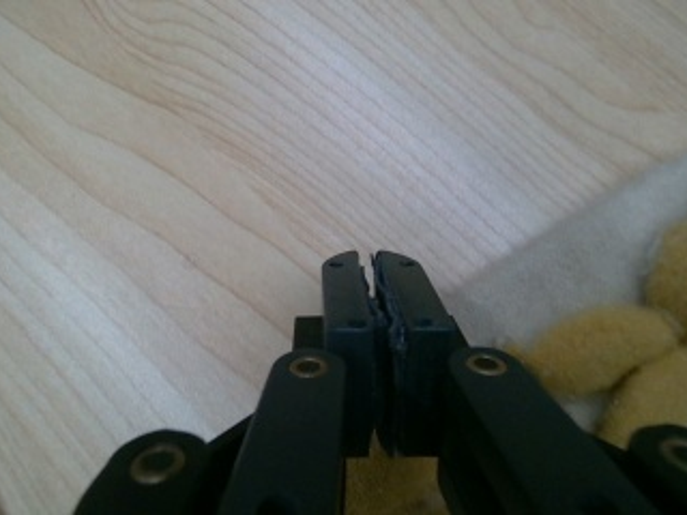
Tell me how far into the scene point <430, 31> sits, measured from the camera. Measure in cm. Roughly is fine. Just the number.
14
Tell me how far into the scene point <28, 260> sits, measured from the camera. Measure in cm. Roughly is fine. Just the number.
12
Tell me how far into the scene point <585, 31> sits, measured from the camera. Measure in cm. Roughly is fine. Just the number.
14
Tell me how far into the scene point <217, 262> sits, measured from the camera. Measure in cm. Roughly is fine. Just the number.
12
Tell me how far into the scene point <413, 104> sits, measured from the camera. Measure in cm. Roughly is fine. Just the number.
13
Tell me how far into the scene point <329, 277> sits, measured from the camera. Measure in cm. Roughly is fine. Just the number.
9
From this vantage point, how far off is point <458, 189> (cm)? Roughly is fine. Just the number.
13
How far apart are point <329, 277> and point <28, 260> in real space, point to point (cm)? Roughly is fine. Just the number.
9
